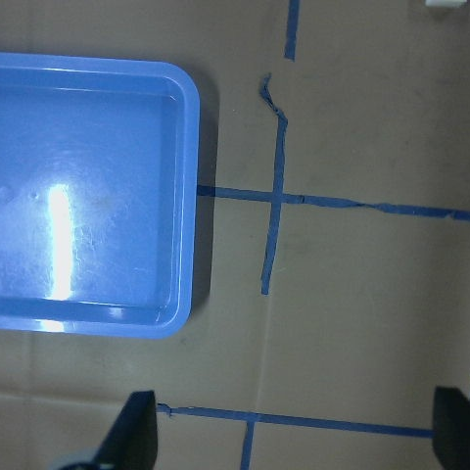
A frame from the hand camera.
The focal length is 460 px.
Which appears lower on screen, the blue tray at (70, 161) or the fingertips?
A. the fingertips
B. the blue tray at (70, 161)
A.
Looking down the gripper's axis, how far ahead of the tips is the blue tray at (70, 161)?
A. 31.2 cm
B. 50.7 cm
A.
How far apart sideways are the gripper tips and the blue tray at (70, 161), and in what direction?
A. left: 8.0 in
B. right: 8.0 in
A.
